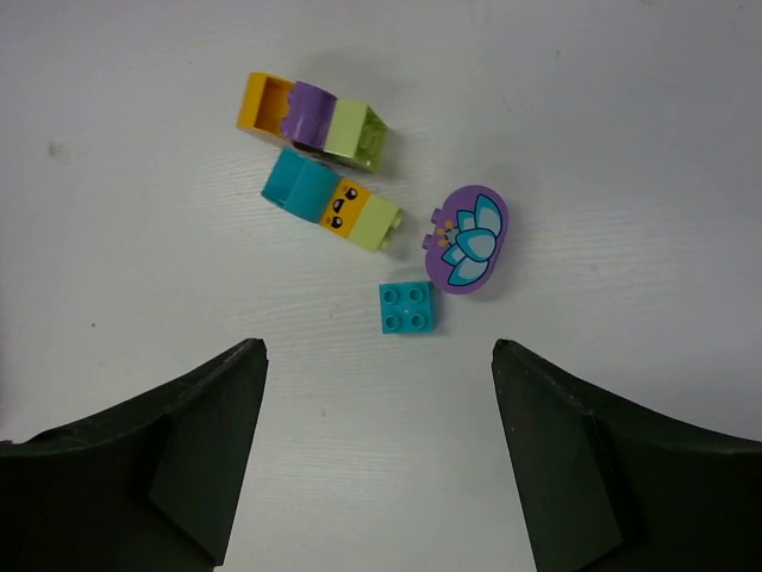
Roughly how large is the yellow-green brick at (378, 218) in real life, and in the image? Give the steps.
Actual size ~ 3.0 cm
Opposite edges: (364, 247), (388, 202)
Size in pixels = sqrt((388 - 364)**2 + (247 - 202)**2) = 51 px
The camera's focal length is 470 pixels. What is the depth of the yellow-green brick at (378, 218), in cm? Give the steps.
Depth = focal length * actual size / size in pixels = 470 * 3.0 / 51 = 27.6 cm
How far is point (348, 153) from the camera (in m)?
0.263
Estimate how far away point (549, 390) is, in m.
0.099
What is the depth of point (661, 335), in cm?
26.7
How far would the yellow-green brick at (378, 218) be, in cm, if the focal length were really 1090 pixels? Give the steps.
Depth = focal length * actual size / size in pixels = 1090 * 3.0 / 51 = 64.1 cm
